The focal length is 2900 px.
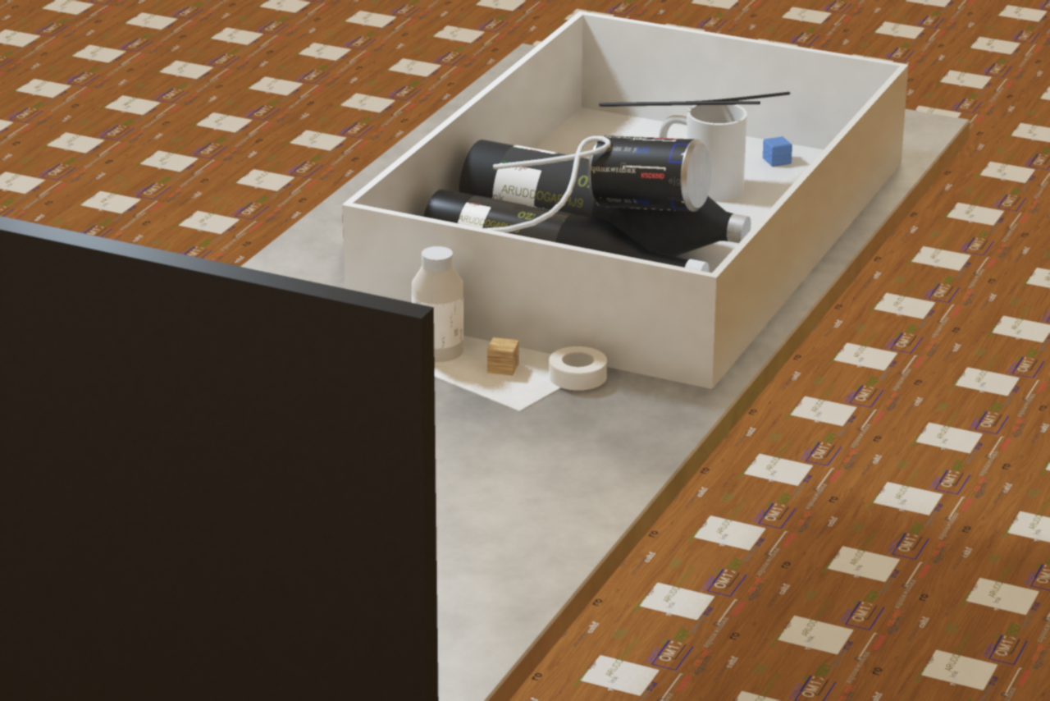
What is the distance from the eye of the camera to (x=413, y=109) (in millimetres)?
5484

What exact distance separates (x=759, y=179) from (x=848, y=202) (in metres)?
0.153

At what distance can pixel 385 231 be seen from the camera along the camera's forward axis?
2897 millimetres

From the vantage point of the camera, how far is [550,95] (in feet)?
10.958

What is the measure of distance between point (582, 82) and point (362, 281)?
0.593 m

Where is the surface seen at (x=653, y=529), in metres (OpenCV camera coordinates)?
(0.182, 0.253, 4.115)

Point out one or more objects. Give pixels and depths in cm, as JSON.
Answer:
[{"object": "block", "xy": [777, 151], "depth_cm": 327.5}, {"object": "bottle", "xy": [445, 298], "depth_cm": 282.8}]

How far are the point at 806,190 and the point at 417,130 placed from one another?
1.917 ft

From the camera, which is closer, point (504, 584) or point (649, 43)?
point (504, 584)

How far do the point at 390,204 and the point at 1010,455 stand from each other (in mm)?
1598

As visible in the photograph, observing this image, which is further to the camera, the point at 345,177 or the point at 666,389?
the point at 345,177

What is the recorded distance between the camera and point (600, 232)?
9.698 ft

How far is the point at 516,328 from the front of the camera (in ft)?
9.449

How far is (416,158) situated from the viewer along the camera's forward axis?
3030mm

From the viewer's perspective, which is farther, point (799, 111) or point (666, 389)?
point (799, 111)

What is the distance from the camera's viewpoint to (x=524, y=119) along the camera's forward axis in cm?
328.1

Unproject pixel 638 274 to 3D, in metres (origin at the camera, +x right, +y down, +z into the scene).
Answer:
(0.109, -0.073, 2.794)

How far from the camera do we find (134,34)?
582.9 centimetres
